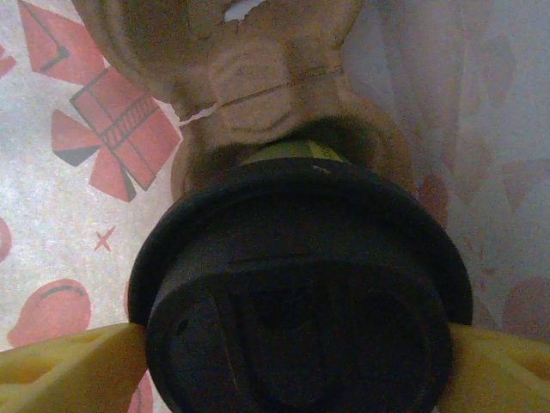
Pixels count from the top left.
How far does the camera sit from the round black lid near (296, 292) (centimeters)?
Looks like 7.0 cm.
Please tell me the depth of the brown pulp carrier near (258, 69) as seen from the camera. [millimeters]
That's 129 mm.
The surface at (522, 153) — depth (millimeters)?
Roughly 158 mm from the viewpoint.
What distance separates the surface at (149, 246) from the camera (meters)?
The depth is 0.085 m.
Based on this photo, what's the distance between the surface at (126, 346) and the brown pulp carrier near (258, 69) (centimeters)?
About 10.4 cm, straight-line.
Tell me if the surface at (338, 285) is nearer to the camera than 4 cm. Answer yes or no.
No
